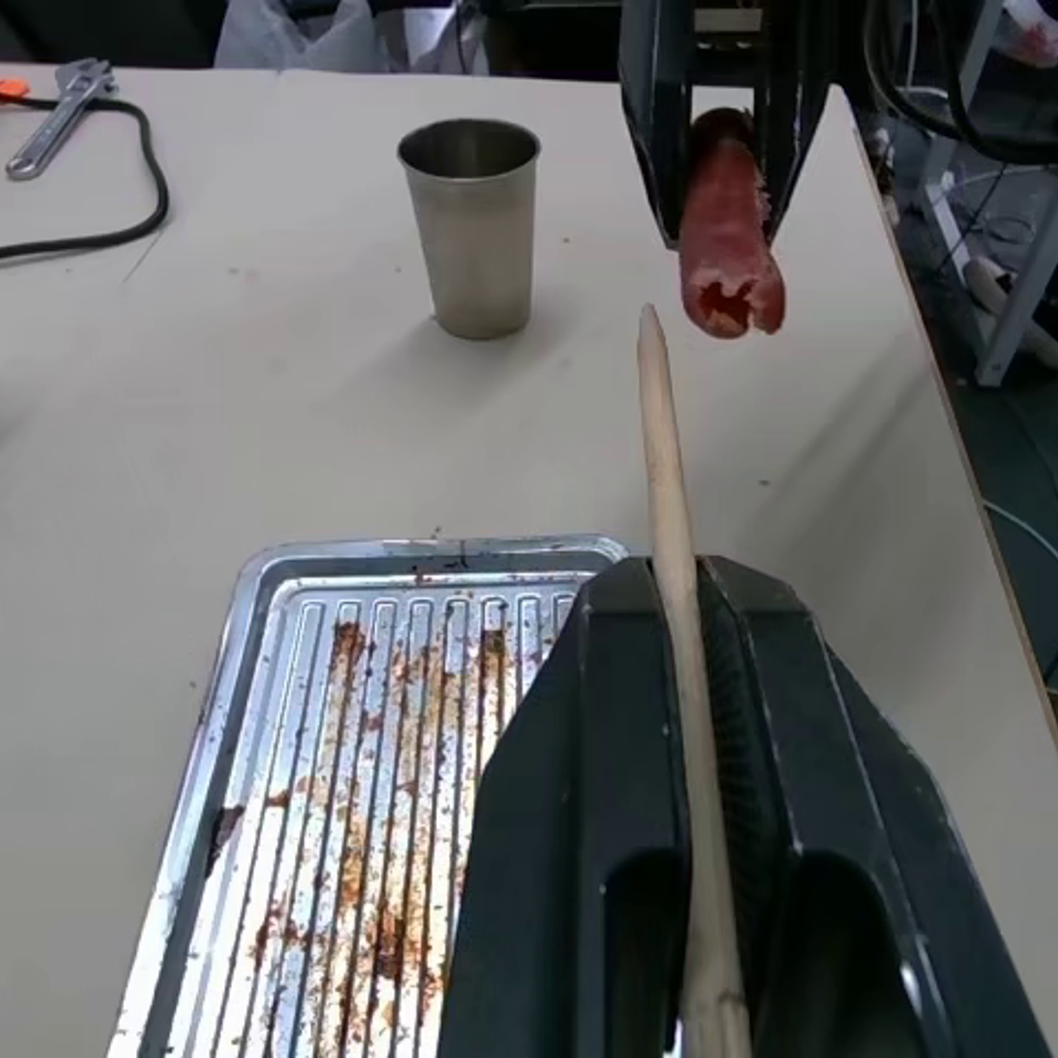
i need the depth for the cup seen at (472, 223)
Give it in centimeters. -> About 36 centimeters.
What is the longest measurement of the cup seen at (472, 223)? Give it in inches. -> About 4 inches.
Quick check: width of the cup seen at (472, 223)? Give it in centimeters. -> About 5 centimeters.
